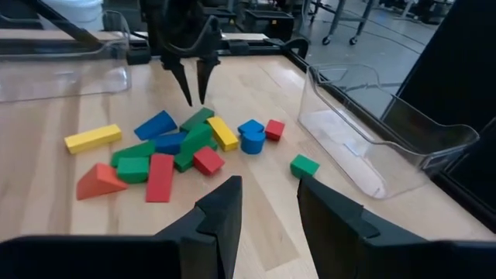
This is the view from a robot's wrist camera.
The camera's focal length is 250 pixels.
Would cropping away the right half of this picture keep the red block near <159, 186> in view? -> yes
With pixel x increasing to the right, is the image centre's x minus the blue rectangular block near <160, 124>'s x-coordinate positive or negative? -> positive
